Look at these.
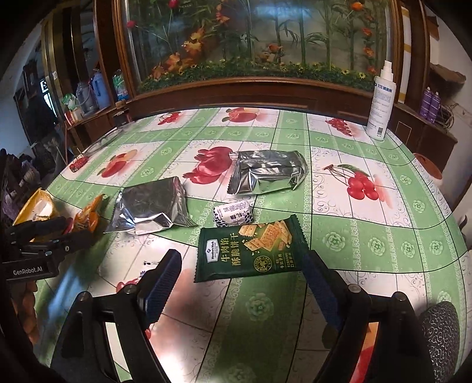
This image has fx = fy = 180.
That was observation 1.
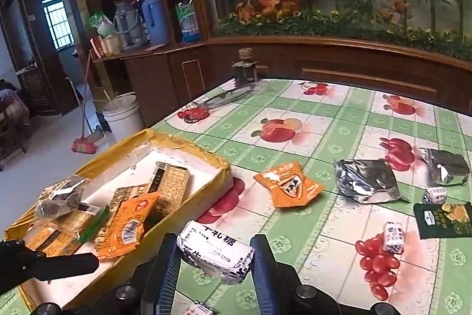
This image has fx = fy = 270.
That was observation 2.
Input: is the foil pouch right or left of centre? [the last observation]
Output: right
